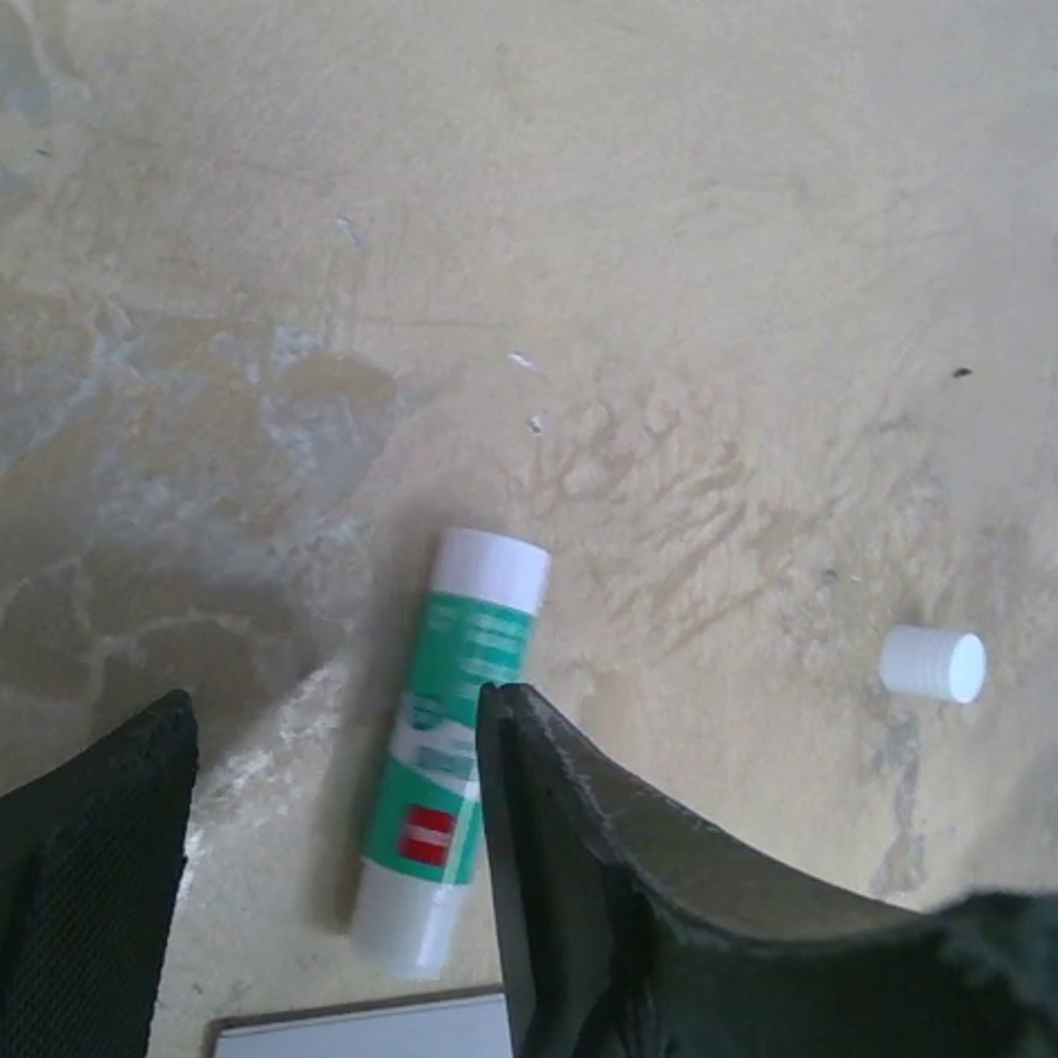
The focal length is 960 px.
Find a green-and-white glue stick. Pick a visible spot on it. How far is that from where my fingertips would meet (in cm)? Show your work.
Where the fingertips would meet: at (349, 701), depth ≈ 14.8 cm
Green-and-white glue stick: at (449, 748), depth ≈ 16.9 cm
Ahead = object depth − fingertip depth = 16.9 − 14.8 = 2.1 cm
Right of the fingertips ≈ 1.6 cm
Down from the fingertips ≈ 1.2 cm
Total distance = √(ahead² + right² + down²) = √(2.1² + 1.6² + 1.2²) = 2.9 cm
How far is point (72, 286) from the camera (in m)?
0.139
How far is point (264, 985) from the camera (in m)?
0.164
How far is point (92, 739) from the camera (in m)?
0.144
